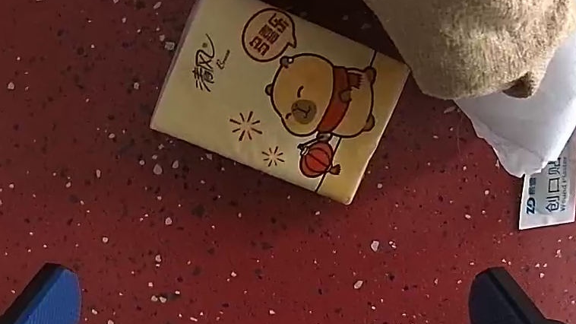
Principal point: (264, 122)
Prompt: Express the location of the yellow tissue pack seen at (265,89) relative to the camera as a 3D vector in millimetres, with the axes being x right, y down, z forward.
Response: (-2, -15, 154)

